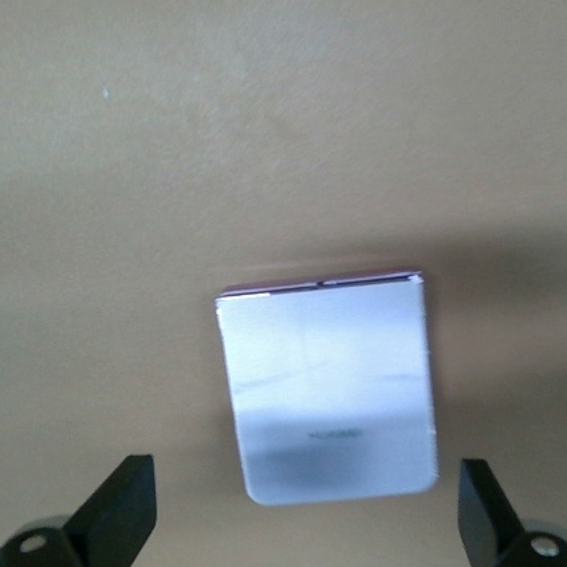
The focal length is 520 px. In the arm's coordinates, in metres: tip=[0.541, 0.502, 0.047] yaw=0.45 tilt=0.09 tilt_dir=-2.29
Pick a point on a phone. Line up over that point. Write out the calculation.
Phone: at (326, 389)
Going straight down, the gripper lands at: (321, 437)
Gap right in the picture ≈ 0.002 m
Gap up in the picture ≈ 0.018 m
Picture right, in the arm's axes = (cos(yaw), sin(yaw)) = (cos(0.45), sin(0.45)) = (0.900, 0.435)
Picture up, in the arm's axes = (-sin(yaw), cos(yaw)) = (-0.435, 0.900)
Move = gap right × picture right + gap up × picture up = 0.002 × (0.900, 0.435) + 0.018 × (-0.435, 0.900) = (-0.006, 0.017) m
Target = tip + move = (0.541, 0.502) + (-0.006, 0.017) = (0.535, 0.519) m
Distance to move = √((-0.006)² + 0.017²) = 0.018 m
Lined up before the move (within 0.02 m)? 0.018 < 0.02, so yes
